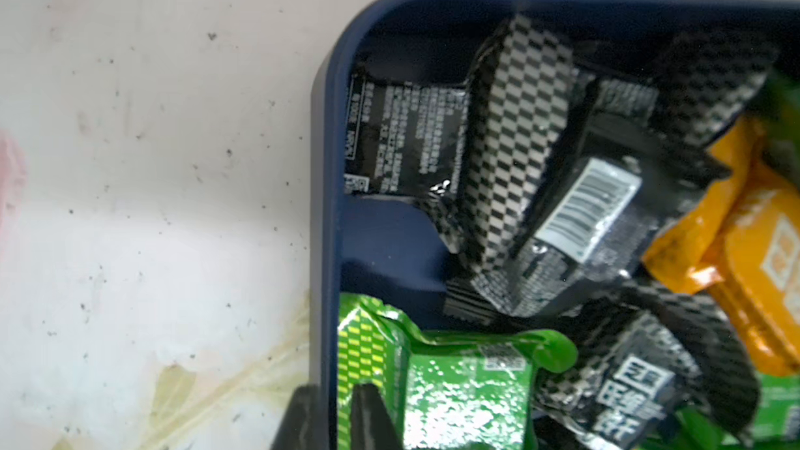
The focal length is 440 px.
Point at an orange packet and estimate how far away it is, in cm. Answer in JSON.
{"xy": [677, 263], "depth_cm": 13.0}
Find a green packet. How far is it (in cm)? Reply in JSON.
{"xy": [450, 380], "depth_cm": 13.8}
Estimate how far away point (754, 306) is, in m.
0.125
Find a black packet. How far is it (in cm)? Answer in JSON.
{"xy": [607, 402], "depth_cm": 14.2}
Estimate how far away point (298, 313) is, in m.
0.153
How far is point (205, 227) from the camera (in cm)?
14.8
